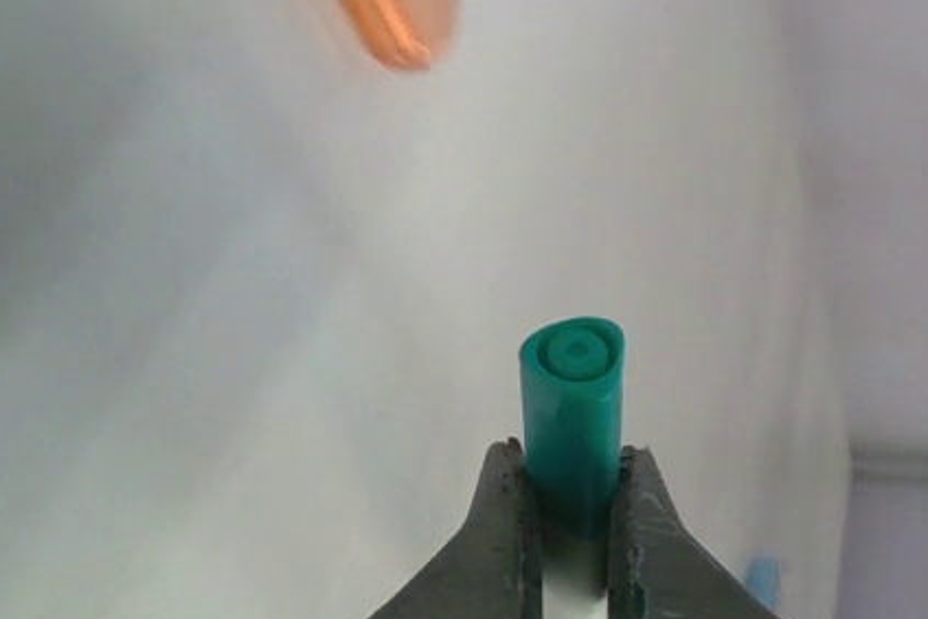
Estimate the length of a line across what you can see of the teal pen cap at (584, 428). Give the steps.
True size ≈ 1.1 cm
Opposite edges: (525, 428), (619, 428)
Size in pixels = 619 - 525 = 94 px
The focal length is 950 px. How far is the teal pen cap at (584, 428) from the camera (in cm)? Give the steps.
Distance = focal length · true size / size in pixels = 950 · 1.1 / 94 = 11.1 cm
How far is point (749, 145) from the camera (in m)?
0.498
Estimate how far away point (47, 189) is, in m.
0.129
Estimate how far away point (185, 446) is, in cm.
15.4
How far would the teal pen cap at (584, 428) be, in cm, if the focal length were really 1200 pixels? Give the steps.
Distance = focal length · true size / size in pixels = 1200 · 1.1 / 94 = 14.0 cm
